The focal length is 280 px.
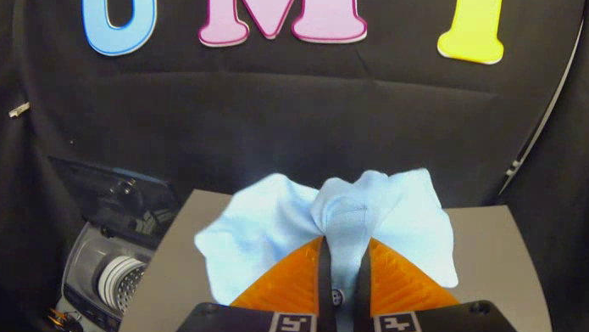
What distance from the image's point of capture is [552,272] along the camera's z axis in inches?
18.48

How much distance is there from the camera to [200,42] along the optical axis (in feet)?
1.70

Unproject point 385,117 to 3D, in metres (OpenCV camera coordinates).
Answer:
(0.192, -0.117, 0.561)

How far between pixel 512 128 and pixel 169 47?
0.85 meters

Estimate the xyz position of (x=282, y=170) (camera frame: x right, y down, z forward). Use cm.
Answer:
(-3.1, 1.3, 70.5)

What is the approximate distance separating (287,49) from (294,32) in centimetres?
4.2

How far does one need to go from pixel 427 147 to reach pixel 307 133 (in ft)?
0.94

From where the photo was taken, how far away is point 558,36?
330mm

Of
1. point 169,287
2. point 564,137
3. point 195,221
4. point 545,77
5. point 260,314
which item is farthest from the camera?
point 564,137

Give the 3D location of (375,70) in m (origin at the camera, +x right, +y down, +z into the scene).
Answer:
(0.156, -0.212, 0.496)

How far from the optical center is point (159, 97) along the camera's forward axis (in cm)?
62.2

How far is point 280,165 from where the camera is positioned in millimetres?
695

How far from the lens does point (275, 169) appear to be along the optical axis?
0.71 meters

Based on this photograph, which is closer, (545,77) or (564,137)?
(545,77)

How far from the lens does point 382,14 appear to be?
1.362ft

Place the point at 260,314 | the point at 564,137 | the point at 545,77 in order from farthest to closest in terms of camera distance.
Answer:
1. the point at 564,137
2. the point at 545,77
3. the point at 260,314

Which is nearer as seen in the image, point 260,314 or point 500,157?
point 260,314

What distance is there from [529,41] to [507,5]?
10.7 centimetres

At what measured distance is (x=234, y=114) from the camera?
0.62 m

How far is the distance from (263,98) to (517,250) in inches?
21.54

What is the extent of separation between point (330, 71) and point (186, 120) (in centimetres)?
38.0

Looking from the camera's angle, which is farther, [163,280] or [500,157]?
[500,157]

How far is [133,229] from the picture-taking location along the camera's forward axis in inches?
17.65
